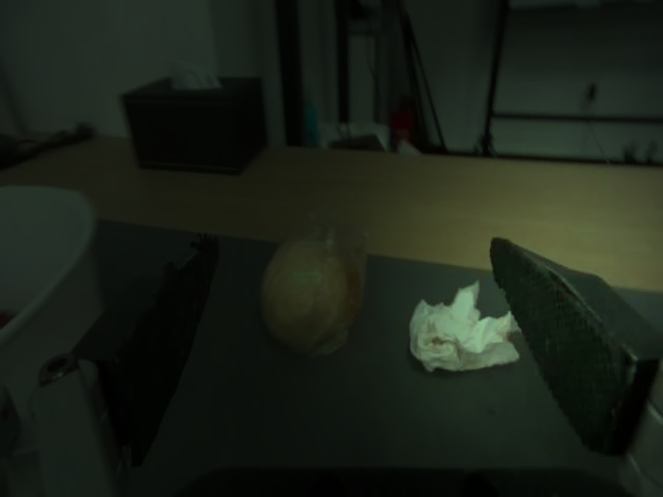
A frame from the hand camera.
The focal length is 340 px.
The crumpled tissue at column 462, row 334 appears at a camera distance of 24.4 centimeters.
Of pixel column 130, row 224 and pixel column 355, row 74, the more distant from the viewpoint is pixel column 355, row 74.
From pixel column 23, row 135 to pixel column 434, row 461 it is 102.5 centimeters.
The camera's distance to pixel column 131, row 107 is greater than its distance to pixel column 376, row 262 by 20.0 centimeters.
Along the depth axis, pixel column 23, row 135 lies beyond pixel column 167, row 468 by 56.9 centimeters.
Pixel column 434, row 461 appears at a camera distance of 20.9 centimeters.
